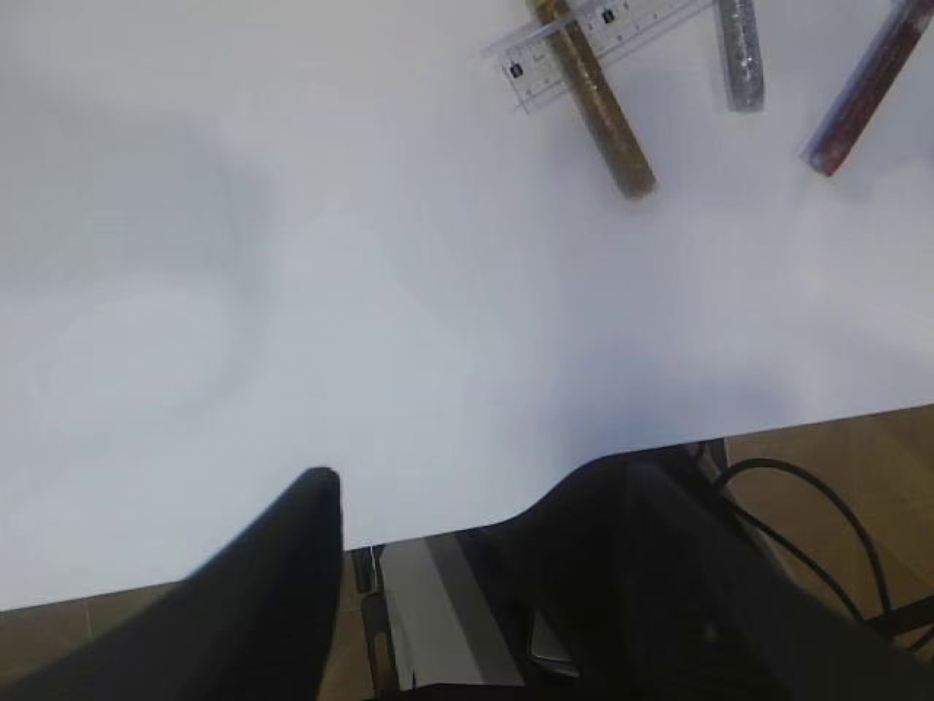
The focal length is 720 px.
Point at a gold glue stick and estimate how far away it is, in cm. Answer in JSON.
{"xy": [597, 108], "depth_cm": 33.3}
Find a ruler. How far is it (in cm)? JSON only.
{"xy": [583, 37], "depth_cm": 32.9}
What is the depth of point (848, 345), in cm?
38.0
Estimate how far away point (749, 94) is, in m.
0.349
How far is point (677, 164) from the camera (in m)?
0.352
